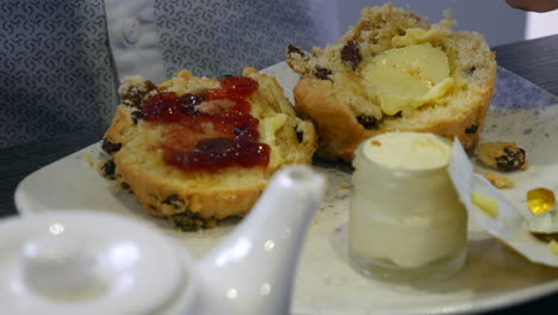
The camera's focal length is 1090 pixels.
The surface at (446, 111) sits 409mm from the camera.
The strawberry jam spread at pixel (209, 127) sits 388mm from the camera.
The camera's distance to the melted butter on scone at pixel (409, 72) comes out to 420mm.
The buttered scone half at pixel (203, 144) and the glass jar at pixel (405, 209) sit about 83mm from each other.
The glass jar at pixel (405, 209) lies at roughly 331mm from the camera.
The scone crumb at pixel (502, 155) is at a depth of 411mm.
The camera sees the buttered scone half at pixel (203, 144) at a depth of 378mm.
